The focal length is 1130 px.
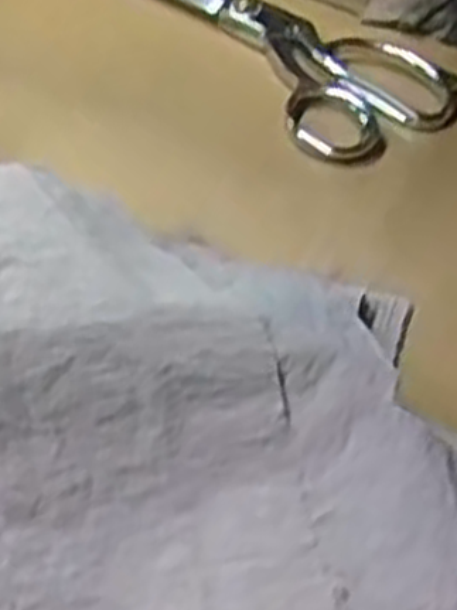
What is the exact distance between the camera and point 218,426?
372 millimetres

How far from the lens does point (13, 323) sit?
13.61 inches

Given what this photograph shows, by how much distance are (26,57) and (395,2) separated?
0.650 ft

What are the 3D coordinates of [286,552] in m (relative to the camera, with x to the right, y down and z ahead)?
(0.019, 0.081, 0.365)

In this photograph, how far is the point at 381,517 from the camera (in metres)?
0.374

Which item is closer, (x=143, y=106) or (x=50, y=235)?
(x=50, y=235)

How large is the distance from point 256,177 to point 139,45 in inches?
4.50

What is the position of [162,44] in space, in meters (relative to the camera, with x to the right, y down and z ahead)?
(-0.035, -0.136, 0.596)

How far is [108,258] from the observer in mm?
395

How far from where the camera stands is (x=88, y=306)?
0.362 metres

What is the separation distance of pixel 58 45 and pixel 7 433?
1.033 ft

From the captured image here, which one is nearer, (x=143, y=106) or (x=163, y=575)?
(x=163, y=575)

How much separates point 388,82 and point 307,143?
6.1cm

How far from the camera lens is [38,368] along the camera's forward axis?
13.62 inches

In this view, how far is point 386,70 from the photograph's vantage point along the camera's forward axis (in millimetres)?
578

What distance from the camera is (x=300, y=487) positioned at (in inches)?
14.71

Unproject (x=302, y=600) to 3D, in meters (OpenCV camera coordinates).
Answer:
(0.023, 0.094, 0.356)

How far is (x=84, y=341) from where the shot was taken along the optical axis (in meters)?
0.354

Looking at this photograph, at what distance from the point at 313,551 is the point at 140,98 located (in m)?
0.290

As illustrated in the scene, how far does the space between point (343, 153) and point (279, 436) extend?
8.18 inches
